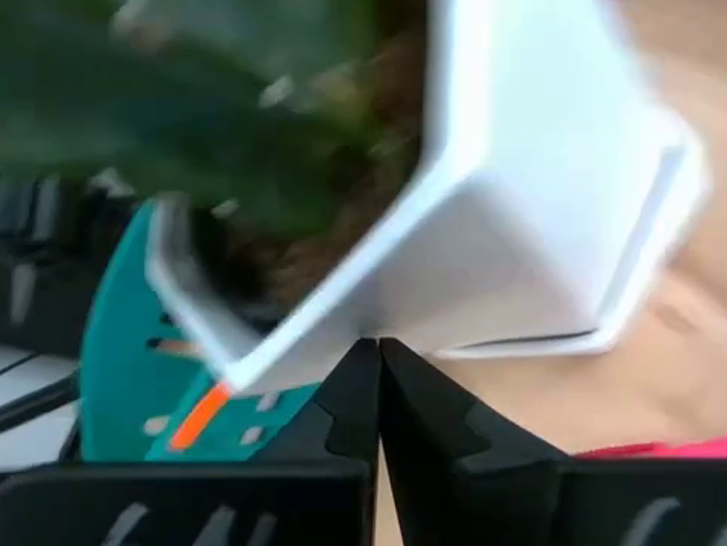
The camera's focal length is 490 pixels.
I'm trying to figure out how much farther back the spot at pixel <168, 340> is than the spot at pixel <382, 481>. Any idea?
124 mm.

Checking: how far is the spot at pixel <705, 29> from my camera right now?
182 mm.

What's the distance to the spot at pixel <603, 384> from the camera position?
185 mm.

